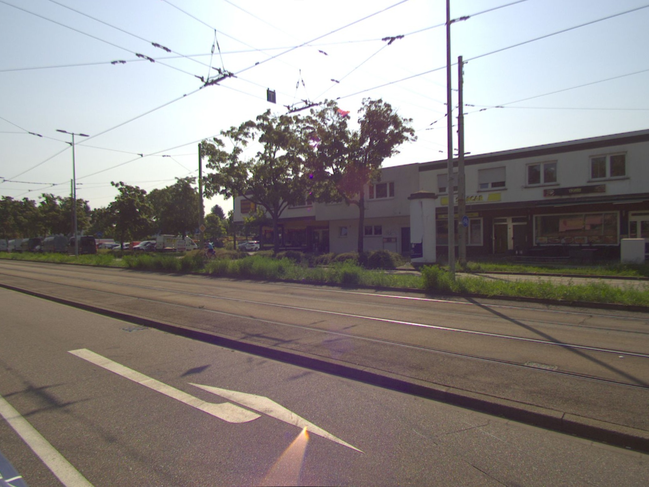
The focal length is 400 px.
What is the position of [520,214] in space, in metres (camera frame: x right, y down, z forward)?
(13.16, -1.88, 28.07)

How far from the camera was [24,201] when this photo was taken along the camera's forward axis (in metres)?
73.2

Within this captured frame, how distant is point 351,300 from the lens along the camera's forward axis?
10.6 meters

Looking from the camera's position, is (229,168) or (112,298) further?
(229,168)

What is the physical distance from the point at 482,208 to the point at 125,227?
3939 cm

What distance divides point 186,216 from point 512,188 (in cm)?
3729

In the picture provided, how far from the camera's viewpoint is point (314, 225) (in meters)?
39.5

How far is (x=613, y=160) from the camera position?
26680mm

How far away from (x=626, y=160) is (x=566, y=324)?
24633mm

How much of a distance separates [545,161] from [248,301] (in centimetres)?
2225

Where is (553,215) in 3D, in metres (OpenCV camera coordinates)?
(14.65, -1.77, 26.82)

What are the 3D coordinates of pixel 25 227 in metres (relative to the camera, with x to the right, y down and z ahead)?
(-49.95, -2.66, 64.75)

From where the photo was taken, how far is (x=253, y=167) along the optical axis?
31.7 metres

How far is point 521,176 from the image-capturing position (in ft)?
85.7

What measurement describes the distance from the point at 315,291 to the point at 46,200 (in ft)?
220

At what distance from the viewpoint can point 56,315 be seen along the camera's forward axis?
29.8 feet

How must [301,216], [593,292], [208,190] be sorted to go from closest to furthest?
[593,292] → [208,190] → [301,216]

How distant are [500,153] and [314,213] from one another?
16.2 m

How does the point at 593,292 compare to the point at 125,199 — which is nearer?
the point at 593,292

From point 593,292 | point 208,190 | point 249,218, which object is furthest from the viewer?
point 249,218

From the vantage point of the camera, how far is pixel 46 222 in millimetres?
60762

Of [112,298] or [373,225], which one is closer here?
[112,298]

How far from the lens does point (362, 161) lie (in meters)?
26.9
